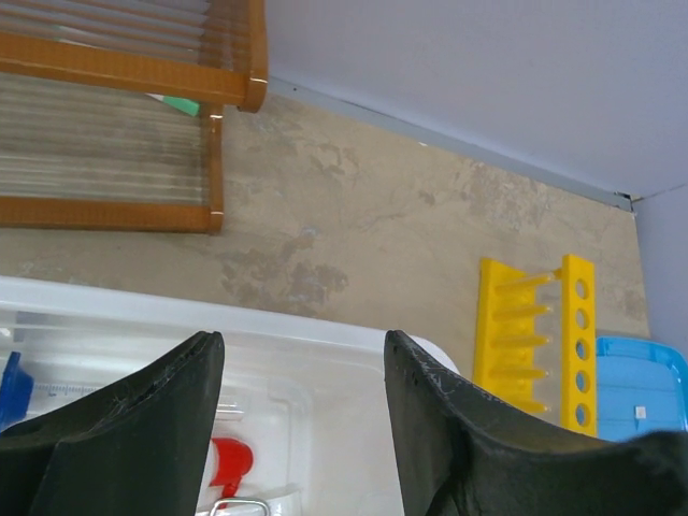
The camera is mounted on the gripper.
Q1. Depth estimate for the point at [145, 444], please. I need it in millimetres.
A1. 81

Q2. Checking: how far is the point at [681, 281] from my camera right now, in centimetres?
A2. 70.6

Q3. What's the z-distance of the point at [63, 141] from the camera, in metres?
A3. 0.367

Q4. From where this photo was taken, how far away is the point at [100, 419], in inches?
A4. 3.0

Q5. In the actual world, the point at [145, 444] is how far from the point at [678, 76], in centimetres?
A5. 58.9

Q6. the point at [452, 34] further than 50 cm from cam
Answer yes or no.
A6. No.

